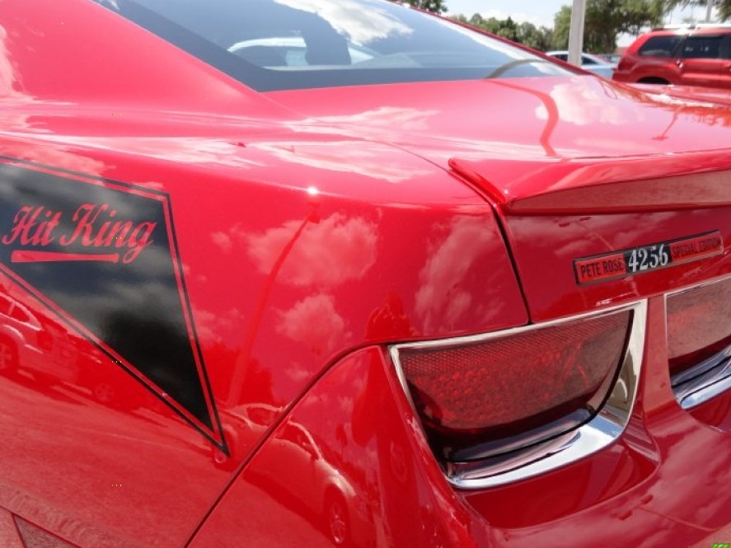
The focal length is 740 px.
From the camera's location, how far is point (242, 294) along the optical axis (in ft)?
3.22

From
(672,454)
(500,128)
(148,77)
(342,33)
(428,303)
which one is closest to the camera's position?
(428,303)

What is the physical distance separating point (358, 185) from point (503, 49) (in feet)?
5.49

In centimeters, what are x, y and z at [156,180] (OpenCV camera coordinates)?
(-31, -14, 110)

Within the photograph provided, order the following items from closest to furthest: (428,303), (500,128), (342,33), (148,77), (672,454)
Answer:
(428,303), (672,454), (500,128), (148,77), (342,33)

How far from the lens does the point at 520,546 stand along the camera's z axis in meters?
0.91

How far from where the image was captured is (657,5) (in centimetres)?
3904

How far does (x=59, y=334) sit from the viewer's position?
3.87 ft

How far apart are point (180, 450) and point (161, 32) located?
983mm

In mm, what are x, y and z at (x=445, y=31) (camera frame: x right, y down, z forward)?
(261, -790, 2388)

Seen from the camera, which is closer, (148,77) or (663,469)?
(663,469)

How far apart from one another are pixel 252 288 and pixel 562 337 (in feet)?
1.39

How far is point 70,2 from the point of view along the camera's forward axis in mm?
1708

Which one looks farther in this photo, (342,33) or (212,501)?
(342,33)

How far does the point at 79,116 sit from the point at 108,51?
0.24 m

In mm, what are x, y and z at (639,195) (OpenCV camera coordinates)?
(370, -105, 988)

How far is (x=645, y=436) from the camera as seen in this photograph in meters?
1.07

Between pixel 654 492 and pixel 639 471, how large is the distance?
0.11 ft

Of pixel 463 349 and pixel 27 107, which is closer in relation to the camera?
pixel 463 349

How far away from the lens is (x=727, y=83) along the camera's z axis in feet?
43.5

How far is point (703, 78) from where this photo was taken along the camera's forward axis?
44.6 ft

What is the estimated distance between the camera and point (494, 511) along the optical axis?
934 millimetres

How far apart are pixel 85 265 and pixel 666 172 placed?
872mm
